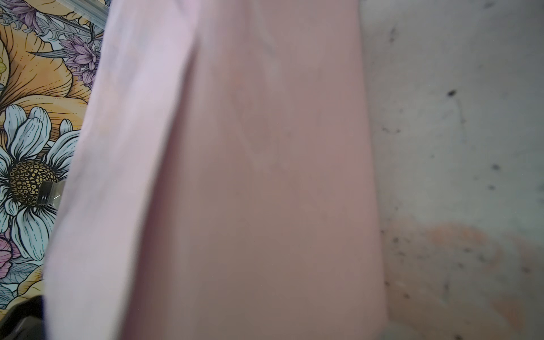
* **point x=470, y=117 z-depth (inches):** 2.4
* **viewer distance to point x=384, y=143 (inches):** 3.0
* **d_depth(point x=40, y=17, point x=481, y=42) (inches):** 15.9
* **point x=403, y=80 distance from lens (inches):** 2.9
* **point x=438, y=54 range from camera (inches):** 2.7
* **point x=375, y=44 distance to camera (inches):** 3.3
